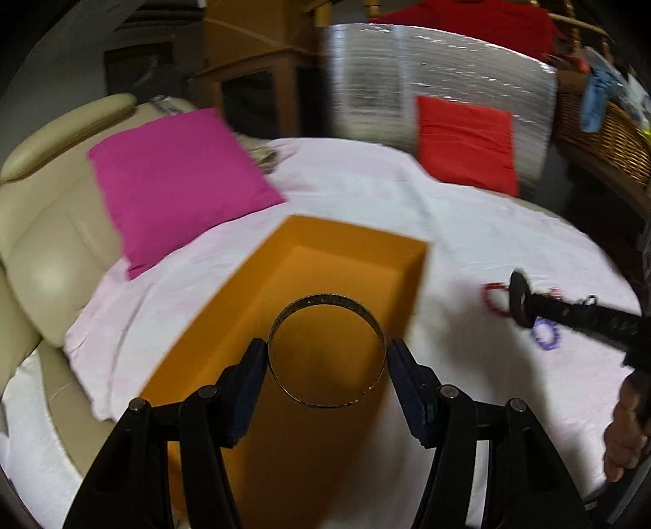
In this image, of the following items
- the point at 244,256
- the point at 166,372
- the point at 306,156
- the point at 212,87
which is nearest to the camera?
the point at 166,372

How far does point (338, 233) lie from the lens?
33.8cm

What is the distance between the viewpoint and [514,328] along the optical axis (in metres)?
0.25

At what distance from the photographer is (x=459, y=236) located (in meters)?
0.41

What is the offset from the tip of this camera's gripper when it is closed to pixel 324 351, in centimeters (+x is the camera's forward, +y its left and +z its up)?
(13.2, 0.1, -4.3)

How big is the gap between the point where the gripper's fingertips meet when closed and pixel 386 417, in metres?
0.14

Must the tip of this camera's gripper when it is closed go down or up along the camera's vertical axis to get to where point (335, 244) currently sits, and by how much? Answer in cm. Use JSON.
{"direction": "up", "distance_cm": 8.5}

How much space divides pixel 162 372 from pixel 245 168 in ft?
1.55

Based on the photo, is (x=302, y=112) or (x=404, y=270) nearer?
(x=404, y=270)

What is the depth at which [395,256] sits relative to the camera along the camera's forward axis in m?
0.32

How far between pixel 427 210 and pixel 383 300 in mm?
288

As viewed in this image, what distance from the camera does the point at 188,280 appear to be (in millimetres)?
373

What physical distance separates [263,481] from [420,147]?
3.168 feet

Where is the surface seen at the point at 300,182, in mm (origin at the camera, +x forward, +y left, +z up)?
(627, 64, 258)

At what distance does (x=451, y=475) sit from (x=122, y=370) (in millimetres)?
404

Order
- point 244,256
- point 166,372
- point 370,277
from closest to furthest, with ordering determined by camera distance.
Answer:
point 166,372
point 370,277
point 244,256

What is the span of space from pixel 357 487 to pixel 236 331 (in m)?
0.22

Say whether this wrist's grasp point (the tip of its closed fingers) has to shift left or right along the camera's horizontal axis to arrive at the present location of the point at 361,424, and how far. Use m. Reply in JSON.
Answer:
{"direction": "right", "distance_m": 0.035}

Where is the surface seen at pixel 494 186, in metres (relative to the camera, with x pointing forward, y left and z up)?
(0.682, -0.589, 0.323)

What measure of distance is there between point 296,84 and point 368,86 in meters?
0.30

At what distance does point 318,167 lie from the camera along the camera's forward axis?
2.046ft

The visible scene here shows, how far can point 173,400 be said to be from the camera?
0.22 metres

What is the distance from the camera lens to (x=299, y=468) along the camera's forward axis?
0.582ft

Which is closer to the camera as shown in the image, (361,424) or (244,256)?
(361,424)

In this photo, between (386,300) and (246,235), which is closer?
(386,300)

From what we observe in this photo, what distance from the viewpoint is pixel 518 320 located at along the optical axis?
14.6 cm

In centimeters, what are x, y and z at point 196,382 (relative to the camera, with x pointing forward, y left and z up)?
(24.2, 14.7, -11.8)
